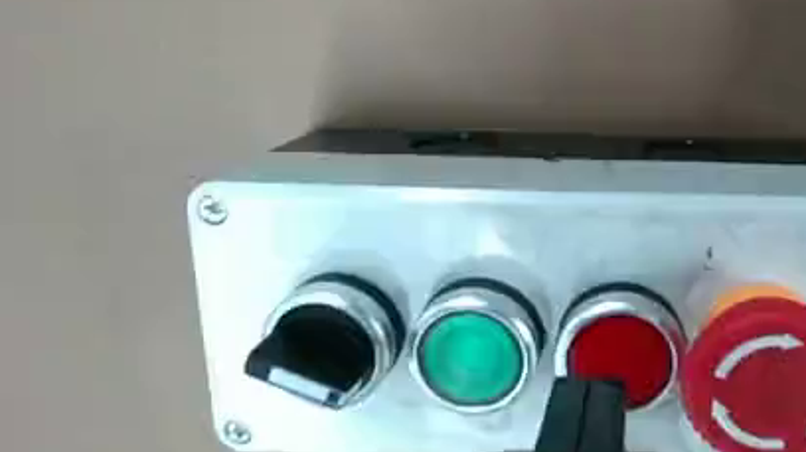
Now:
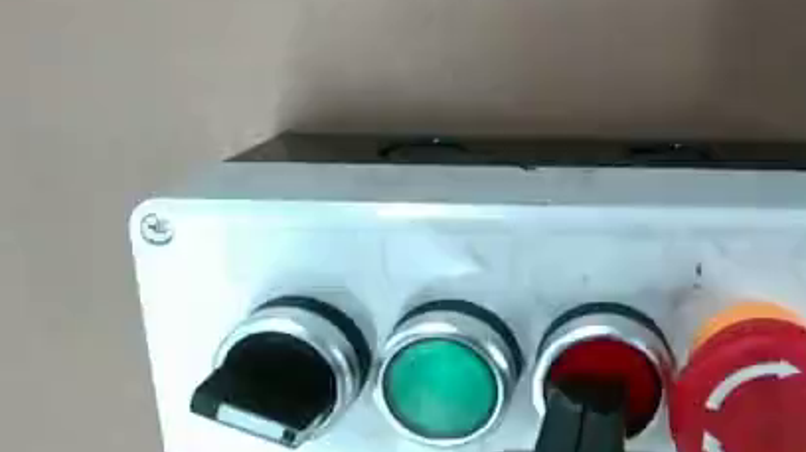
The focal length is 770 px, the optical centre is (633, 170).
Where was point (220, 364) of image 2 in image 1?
[269, 332]
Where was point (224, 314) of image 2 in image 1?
[273, 288]
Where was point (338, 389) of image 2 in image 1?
[376, 358]
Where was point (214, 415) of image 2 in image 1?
[265, 377]
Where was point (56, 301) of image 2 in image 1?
[103, 283]
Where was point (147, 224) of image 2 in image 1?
[203, 204]
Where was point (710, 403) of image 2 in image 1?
[718, 373]
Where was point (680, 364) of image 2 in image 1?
[691, 338]
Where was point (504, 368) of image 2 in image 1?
[529, 340]
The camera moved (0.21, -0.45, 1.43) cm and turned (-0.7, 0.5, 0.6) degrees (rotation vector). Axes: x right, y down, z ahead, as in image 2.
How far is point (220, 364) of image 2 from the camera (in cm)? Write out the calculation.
Match in image 1: (269, 332)
Lens distortion: small
Without the rotation = (269, 332) rotated by (0.7, -0.5, -0.6) degrees = (263, 327)
Parallax in x = 263 − 220 = 43 px
Pixels from centre = 263 − 633 = -370 px
Depth = (focal length × move right − pixels from centre × move ahead) / parallax = (770 × 0.21 − (-370) × 1.43) / 43 = (161.7 − (-529.1)) / 43 = 690.8 / 43 = 16.1 cm
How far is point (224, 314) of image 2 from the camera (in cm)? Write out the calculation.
Match in image 1: (273, 288)
Lens distortion: small
Without the rotation = (273, 288) rotated by (0.7, -0.5, -0.6) degrees = (267, 283)
Parallax in x = 267 − 224 = 43 px
Pixels from centre = 267 − 633 = -366 px
Depth = (focal length × move right − pixels from centre × move ahead) / parallax = (770 × 0.21 − (-366) × 1.43) / 43 = (161.7 − (-523.38)) / 43 = 685.08 / 43 = 15.9 cm
